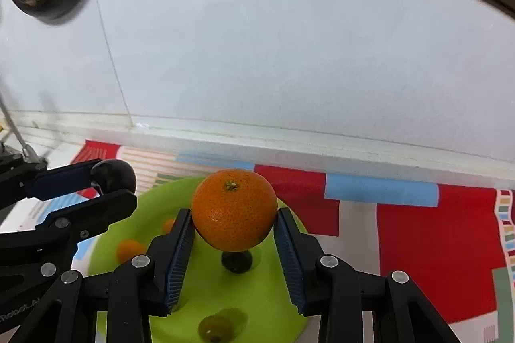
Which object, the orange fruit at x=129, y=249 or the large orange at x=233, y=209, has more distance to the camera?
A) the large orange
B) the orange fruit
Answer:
B)
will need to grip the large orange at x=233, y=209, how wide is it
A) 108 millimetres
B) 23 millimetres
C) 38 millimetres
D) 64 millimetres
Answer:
C)
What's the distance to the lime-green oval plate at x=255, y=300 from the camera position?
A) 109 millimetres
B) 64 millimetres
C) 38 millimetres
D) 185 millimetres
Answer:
D)
